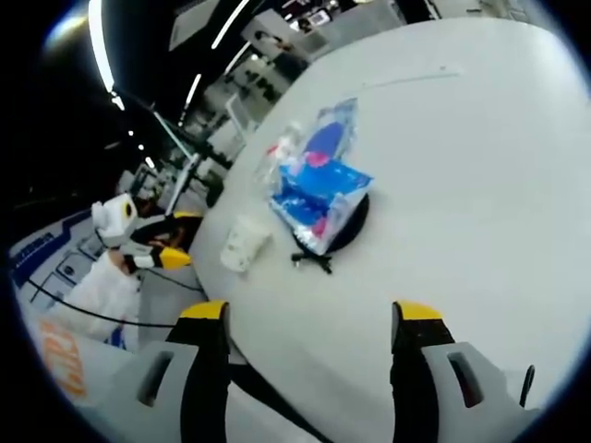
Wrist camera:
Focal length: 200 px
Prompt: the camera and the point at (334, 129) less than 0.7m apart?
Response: Yes

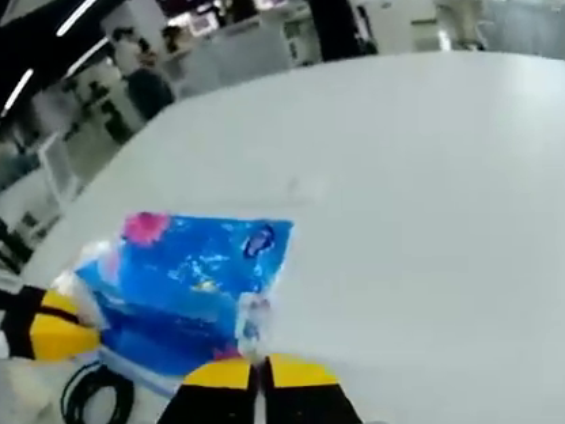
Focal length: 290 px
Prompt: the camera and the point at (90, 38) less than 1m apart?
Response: No

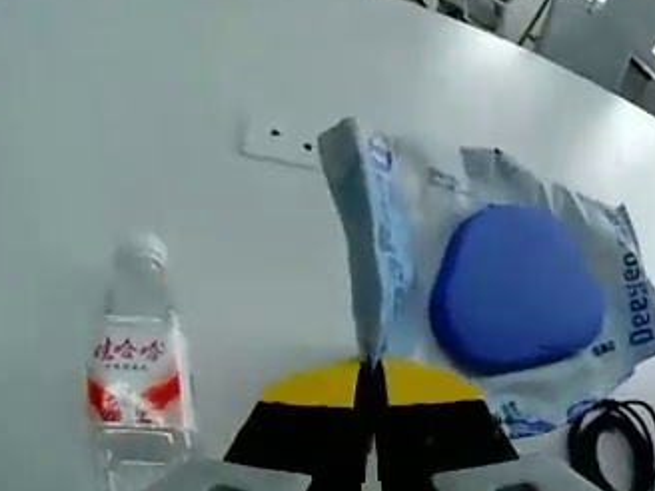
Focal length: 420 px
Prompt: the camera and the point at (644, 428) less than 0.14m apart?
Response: No

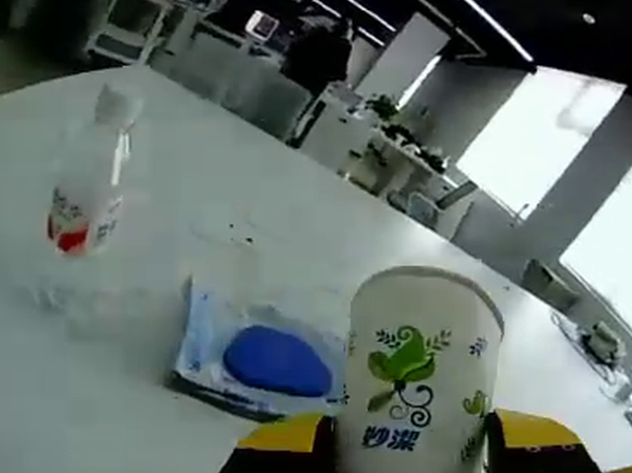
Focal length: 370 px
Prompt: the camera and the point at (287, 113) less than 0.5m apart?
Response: No

